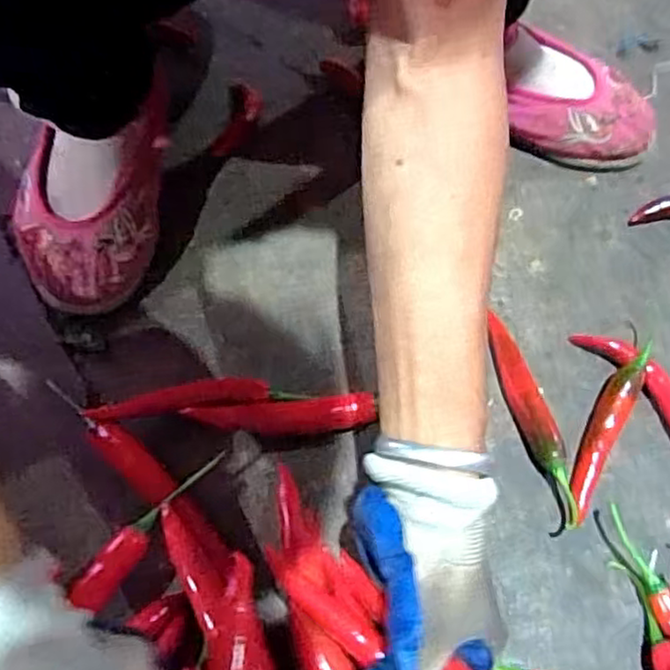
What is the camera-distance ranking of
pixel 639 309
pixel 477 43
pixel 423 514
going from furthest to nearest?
1. pixel 639 309
2. pixel 477 43
3. pixel 423 514

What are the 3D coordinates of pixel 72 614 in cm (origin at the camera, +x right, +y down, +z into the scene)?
(-9.5, 10.3, 25.1)

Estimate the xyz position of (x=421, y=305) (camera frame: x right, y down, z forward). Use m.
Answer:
(0.041, -0.013, 0.315)

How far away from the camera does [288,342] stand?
1.539 feet

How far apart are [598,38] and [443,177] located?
392 millimetres

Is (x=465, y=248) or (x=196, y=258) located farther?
(x=196, y=258)

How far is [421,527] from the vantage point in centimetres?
28.3

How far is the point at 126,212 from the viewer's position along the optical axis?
49.4 centimetres

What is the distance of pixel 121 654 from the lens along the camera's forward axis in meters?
0.25

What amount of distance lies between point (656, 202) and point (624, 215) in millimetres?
25

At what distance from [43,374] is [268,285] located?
158 mm

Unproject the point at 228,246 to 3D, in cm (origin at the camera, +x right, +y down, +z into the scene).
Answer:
(-7.5, -6.1, 51.7)

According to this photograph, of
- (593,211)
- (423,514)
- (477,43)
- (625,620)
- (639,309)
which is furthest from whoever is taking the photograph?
(593,211)

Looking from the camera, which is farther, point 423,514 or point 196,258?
point 196,258

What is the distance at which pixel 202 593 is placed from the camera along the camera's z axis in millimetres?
366

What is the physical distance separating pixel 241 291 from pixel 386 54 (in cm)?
21.0

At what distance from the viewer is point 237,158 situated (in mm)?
555

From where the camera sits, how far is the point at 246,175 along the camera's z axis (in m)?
0.55

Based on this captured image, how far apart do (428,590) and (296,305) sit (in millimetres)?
251

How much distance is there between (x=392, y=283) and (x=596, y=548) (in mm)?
205

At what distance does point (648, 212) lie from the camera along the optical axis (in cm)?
50.3

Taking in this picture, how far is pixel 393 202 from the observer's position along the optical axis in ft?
1.07

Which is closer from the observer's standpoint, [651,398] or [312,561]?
[312,561]
